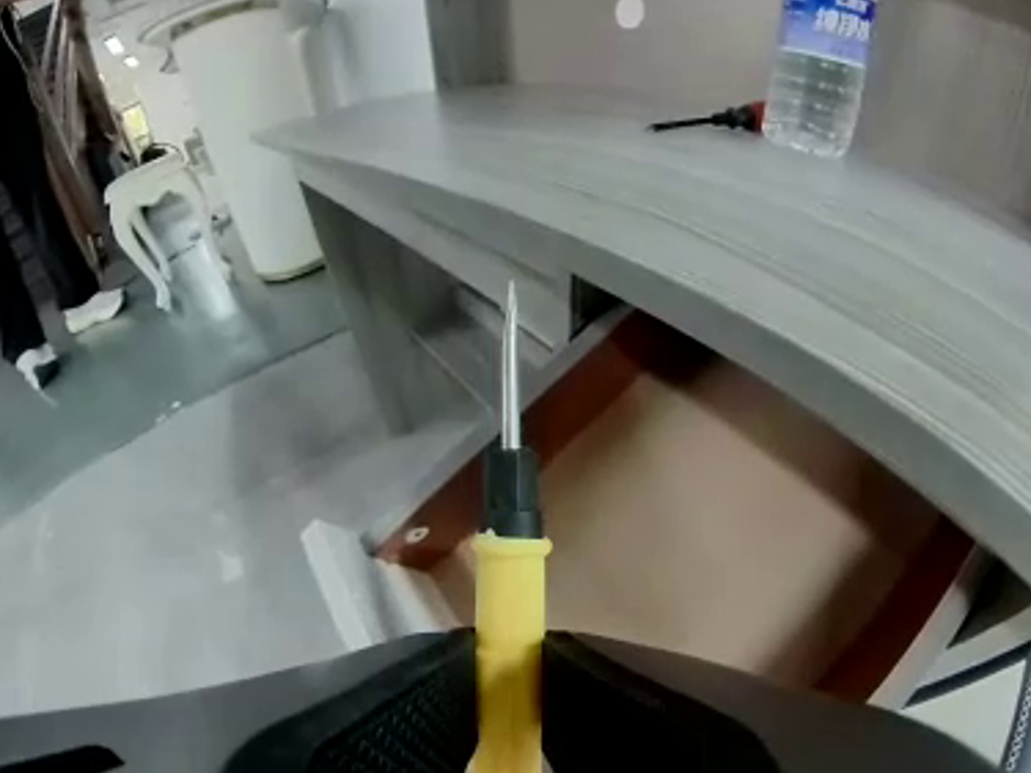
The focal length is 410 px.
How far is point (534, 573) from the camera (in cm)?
10.5
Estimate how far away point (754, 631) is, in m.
0.163
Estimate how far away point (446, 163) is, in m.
0.177
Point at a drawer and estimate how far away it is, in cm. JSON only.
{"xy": [713, 524], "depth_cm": 19.3}
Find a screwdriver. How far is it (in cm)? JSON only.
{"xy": [512, 548], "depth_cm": 10.4}
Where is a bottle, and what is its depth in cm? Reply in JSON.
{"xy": [804, 89], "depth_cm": 17.9}
